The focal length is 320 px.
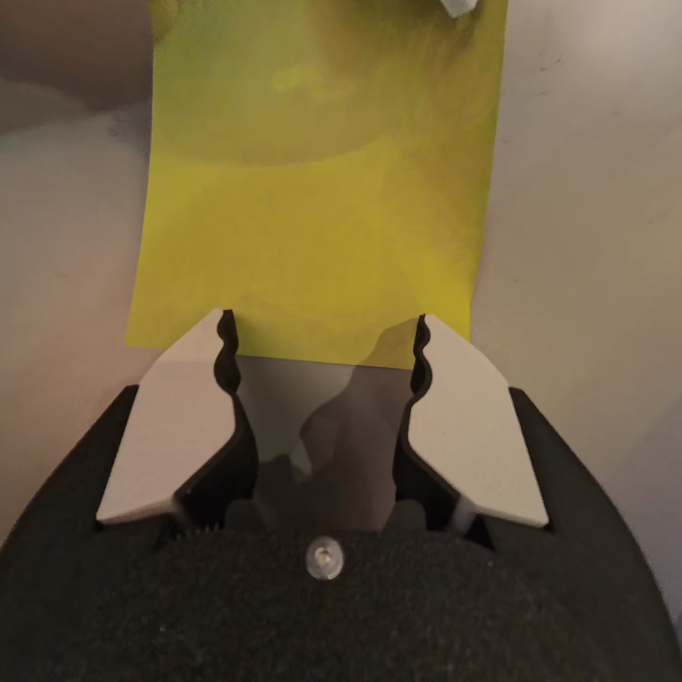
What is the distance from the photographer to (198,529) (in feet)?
0.210

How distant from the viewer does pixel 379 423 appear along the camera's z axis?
0.451 feet

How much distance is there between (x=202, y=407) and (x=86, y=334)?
0.098 m

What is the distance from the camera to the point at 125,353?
0.135 m

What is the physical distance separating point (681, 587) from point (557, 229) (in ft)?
0.520

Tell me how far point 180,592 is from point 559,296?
0.570 ft

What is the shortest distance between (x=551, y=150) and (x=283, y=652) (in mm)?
215

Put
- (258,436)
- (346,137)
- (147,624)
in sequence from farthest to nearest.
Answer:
(346,137) → (258,436) → (147,624)

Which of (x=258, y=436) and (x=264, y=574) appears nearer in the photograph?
(x=264, y=574)

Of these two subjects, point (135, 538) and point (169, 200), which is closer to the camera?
point (135, 538)

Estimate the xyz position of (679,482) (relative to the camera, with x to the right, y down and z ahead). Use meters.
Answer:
(0.143, 0.060, 0.141)

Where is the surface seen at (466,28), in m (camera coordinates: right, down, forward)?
(0.037, -0.094, 0.096)

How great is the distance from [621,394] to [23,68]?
328 millimetres

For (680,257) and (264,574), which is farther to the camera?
(680,257)

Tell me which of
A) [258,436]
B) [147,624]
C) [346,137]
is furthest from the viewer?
[346,137]

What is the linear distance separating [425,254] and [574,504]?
0.114 metres

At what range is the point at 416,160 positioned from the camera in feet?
0.480

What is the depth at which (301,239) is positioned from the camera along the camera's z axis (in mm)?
148

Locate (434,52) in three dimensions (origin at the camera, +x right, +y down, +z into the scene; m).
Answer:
(0.028, -0.087, 0.096)

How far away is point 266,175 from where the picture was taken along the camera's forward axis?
0.152 metres

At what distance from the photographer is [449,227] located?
0.153 meters

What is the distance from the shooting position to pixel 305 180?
0.500 feet

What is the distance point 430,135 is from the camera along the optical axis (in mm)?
121
